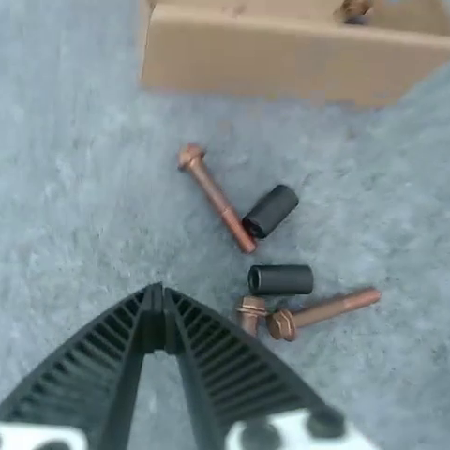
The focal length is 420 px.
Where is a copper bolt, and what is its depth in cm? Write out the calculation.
Position in the image: (191, 155)
Edge pixels: (183, 149), (255, 243)
Apparent size = sqrt((255 - 183)^2 + (243 - 149)^2) = 118 px
Real size: about 7.3 cm
Depth = focal length * real size / apparent size = 420 * 7.3 / 118 = 26.0 cm
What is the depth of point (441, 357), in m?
0.27
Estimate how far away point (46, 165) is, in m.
0.25
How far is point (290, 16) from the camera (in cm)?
32.1
